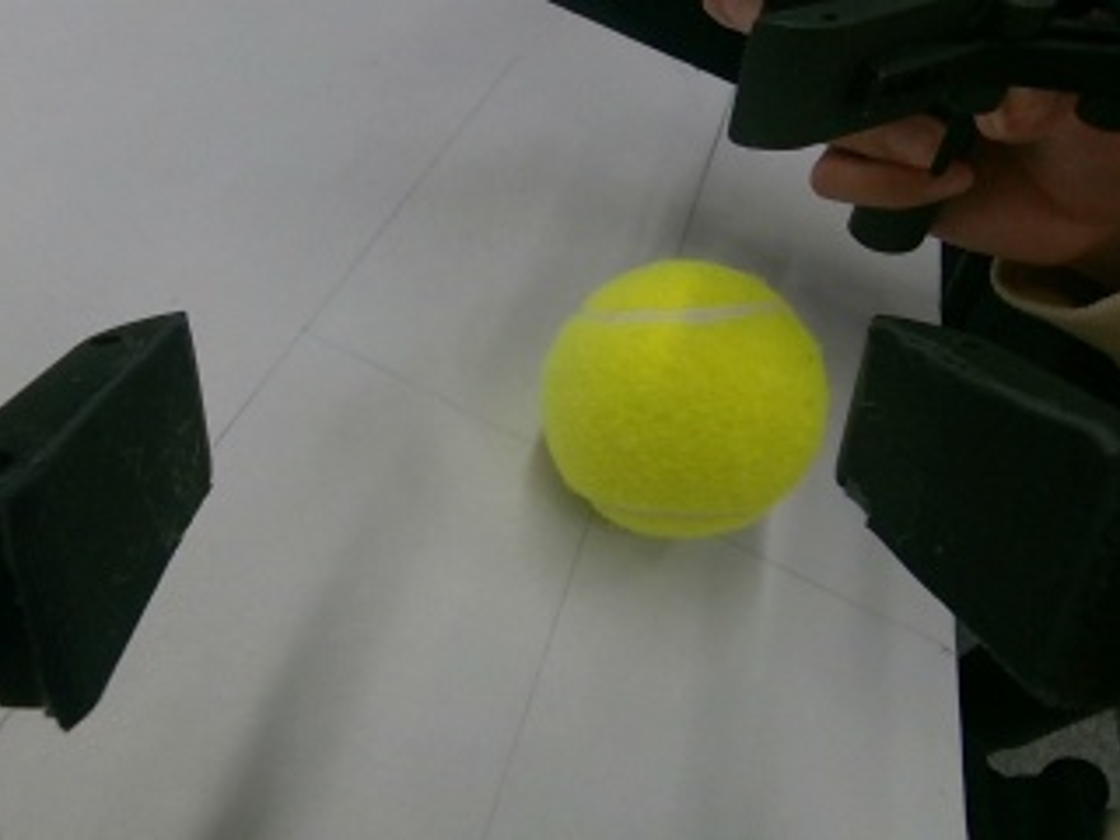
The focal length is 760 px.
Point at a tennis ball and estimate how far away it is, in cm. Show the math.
Position in the image: (684, 376)
Opposite edges: (584, 500), (782, 302)
Size in the image = sqrt((782 - 584)**2 + (500 - 302)**2) = 280 px
Real size ~ 6.2 cm
Depth = focal length * real size / size in the image = 760 * 6.2 / 280 = 16.8 cm
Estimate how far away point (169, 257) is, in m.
0.214
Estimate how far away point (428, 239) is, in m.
0.248
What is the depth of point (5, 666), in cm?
6.9
